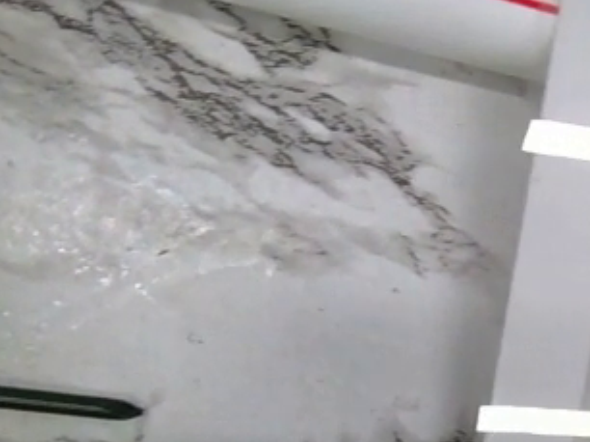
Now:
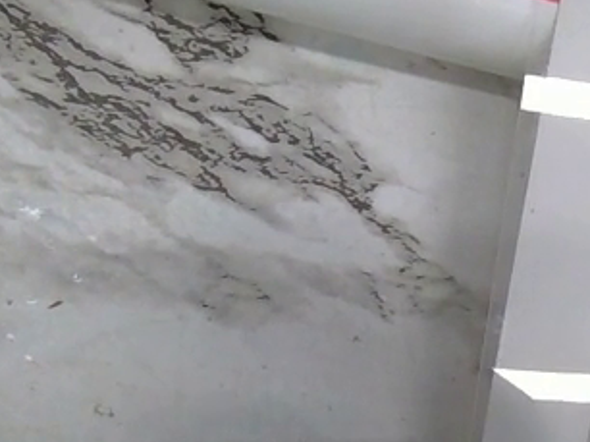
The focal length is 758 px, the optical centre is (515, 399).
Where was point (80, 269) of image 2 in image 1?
[182, 225]
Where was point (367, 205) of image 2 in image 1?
[406, 181]
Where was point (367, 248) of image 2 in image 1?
[406, 216]
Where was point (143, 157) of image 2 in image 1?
[233, 140]
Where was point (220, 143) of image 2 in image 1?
[292, 130]
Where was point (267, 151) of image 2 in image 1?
[328, 137]
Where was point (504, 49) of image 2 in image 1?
[515, 55]
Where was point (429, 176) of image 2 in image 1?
[457, 160]
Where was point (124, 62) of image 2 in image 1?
[223, 68]
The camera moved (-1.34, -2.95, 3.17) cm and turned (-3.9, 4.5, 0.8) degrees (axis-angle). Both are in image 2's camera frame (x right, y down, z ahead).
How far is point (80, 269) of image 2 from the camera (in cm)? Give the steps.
In image 1: (182, 225)
Lens distortion: small
Without the rotation = (182, 225) rotated by (3.9, -4.5, -0.8) degrees = (98, 167)
Shift in y = 167 - 269 = -102 px
Pixels from centre = 167 - 399 = -232 px
Depth = (focal length * move down - pixels from centre * move ahead) / shift = (758 * (-2.95) - (-232) * 3.17) / (-102) = (-2236.1 - (-735.44)) / (-102) = -1500.66 / (-102) = 14.7 cm
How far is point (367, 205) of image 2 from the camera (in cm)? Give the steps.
In image 1: (406, 181)
Lens distortion: small
Without the rotation = (406, 181) rotated by (3.9, -4.5, -0.8) degrees = (338, 122)
Shift in y = 122 - 205 = -83 px
Pixels from centre = 122 - 399 = -277 px
Depth = (focal length * move down - pixels from centre * move ahead) / shift = (758 * (-2.95) - (-277) * 3.17) / (-83) = (-2236.1 - (-878.09)) / (-83) = -1358.01 / (-83) = 16.4 cm
